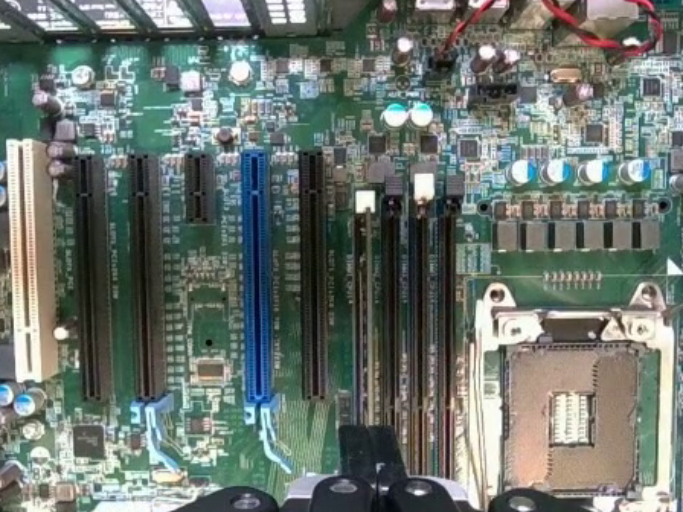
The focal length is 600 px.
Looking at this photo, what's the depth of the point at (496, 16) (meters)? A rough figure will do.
0.21
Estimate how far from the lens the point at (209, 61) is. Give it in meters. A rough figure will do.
0.22
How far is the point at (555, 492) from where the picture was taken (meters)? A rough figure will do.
0.22
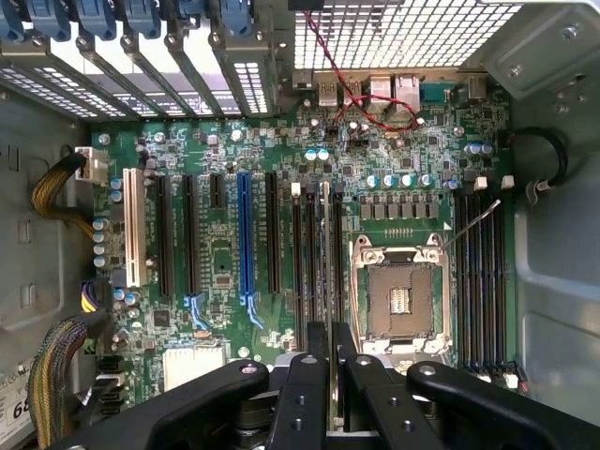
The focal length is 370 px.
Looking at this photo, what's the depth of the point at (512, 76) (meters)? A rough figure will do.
0.22
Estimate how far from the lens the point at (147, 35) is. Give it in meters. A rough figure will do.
0.16
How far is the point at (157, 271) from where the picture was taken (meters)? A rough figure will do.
0.28
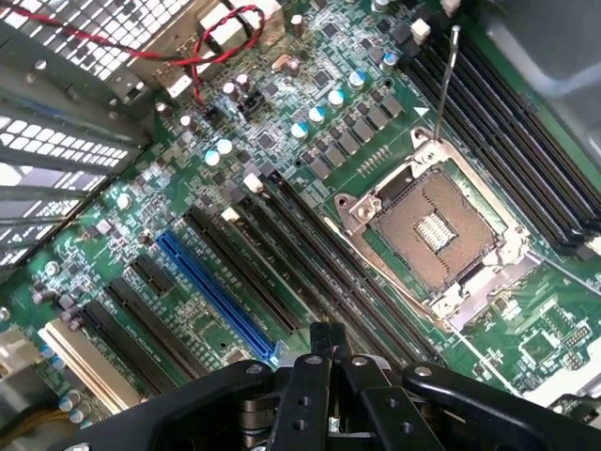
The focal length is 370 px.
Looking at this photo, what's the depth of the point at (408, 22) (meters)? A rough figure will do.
0.20
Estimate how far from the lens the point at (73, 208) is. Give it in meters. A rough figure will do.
0.21
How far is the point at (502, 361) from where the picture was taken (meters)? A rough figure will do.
0.21
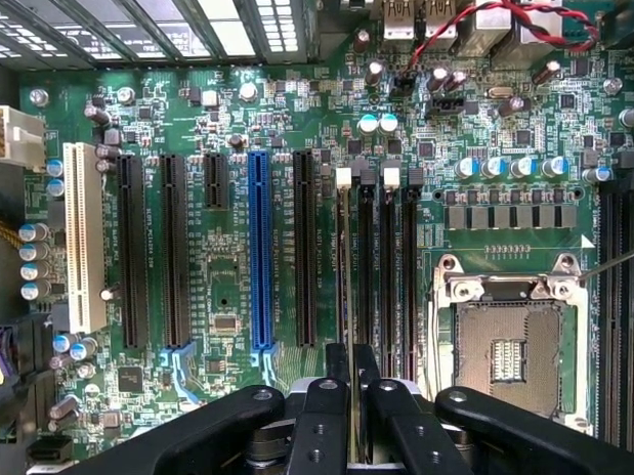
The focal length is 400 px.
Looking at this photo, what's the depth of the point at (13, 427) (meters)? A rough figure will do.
0.17
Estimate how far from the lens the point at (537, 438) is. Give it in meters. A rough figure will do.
0.08
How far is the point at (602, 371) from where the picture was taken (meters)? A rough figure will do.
0.19
